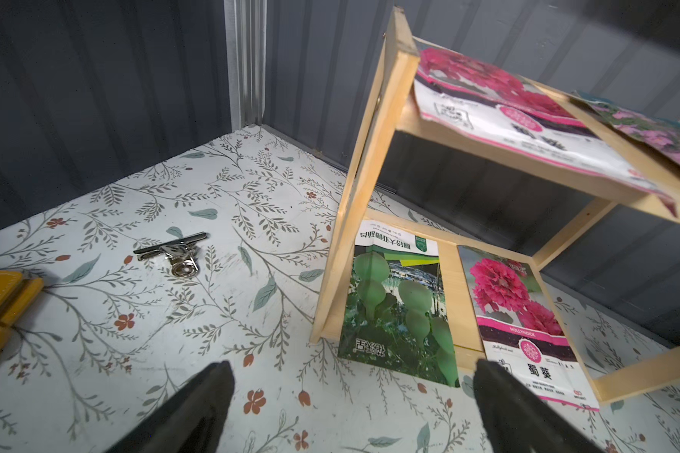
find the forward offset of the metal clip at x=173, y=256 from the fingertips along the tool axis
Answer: 149 millimetres
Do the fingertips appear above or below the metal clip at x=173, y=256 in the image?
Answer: below
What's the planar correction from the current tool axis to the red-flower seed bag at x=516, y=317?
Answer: 193 millimetres right, 133 millimetres down
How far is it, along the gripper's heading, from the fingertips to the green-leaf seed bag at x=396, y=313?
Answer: 133 millimetres
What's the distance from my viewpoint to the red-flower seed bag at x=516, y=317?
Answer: 299 millimetres
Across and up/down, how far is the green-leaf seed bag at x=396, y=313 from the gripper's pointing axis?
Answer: 47 millimetres right, 101 millimetres down
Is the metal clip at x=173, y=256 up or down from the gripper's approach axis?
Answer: down
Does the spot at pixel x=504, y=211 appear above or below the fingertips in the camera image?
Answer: above
